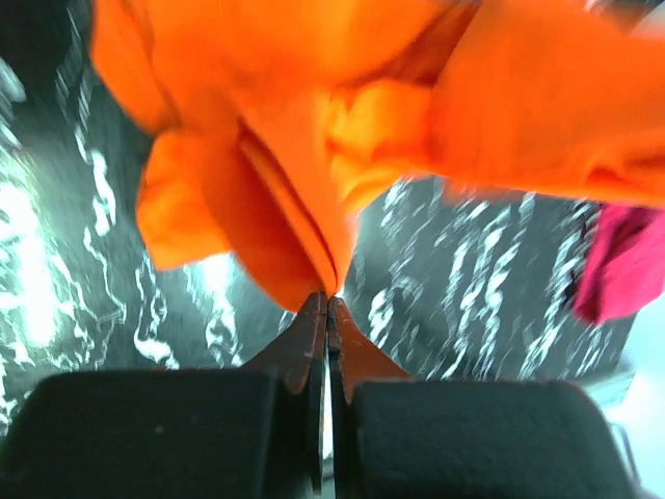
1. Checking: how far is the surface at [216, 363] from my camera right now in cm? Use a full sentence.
The surface at [216, 363] has a depth from the camera of 35.3cm.
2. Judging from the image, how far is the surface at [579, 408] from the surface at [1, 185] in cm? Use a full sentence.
Measured point to point, the surface at [579, 408] and the surface at [1, 185] are 30.9cm apart.
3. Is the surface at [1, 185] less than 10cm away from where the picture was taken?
no
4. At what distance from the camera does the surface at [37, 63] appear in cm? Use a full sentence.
Along the camera's viewing axis, the surface at [37, 63] is 23.0cm out.
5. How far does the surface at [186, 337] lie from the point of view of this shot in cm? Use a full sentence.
The surface at [186, 337] lies at roughly 33.2cm from the camera.
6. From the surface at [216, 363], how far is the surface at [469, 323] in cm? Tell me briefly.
Straight-line distance, the surface at [216, 363] to the surface at [469, 323]: 30.6cm.
